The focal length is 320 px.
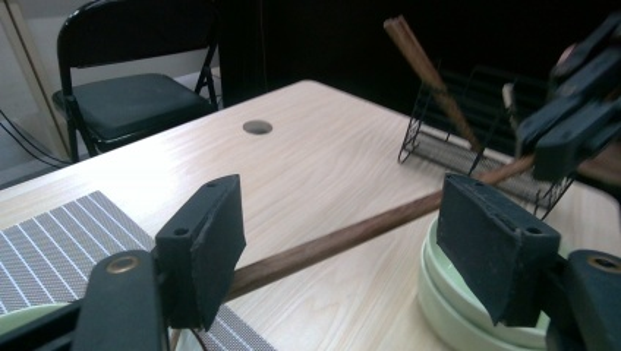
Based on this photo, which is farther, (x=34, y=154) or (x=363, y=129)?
(x=34, y=154)

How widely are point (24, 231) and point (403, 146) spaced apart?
0.463m

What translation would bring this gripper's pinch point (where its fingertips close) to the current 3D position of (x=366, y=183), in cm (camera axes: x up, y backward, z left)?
(-0.4, -32.8, -6.8)

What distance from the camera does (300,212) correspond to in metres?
0.380

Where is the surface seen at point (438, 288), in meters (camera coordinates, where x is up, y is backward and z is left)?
(-0.085, -0.235, -0.095)

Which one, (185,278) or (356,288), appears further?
(356,288)

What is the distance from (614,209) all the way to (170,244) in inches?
24.57

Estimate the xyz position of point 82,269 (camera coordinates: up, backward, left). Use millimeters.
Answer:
(-86, -286, 208)

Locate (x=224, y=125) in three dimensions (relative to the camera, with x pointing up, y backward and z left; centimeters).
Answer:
(8.3, -52.5, 14.3)

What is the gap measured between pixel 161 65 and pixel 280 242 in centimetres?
156.7

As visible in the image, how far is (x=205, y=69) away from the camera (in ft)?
3.603

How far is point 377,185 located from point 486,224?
0.377 m

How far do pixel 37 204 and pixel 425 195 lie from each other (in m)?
0.464

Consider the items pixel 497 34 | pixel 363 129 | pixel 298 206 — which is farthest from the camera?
pixel 497 34

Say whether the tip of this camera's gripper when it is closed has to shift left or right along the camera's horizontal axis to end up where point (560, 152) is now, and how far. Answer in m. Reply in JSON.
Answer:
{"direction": "right", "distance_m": 0.097}

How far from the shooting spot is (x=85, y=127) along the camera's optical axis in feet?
2.828

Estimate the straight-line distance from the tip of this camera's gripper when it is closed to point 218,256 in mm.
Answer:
49

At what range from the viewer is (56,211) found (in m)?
0.337

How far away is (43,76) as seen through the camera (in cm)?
119.3

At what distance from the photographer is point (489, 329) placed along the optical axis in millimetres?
211

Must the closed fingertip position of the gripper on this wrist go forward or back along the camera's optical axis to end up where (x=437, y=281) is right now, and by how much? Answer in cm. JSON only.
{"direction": "forward", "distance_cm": 12.2}

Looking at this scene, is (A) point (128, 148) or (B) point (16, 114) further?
(B) point (16, 114)

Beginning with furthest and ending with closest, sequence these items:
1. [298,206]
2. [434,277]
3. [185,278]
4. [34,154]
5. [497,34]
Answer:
[34,154] → [497,34] → [298,206] → [434,277] → [185,278]

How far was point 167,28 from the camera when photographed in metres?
0.868

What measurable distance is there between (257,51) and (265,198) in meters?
1.343

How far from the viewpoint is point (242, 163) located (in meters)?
0.444

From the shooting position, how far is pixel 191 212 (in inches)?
2.94
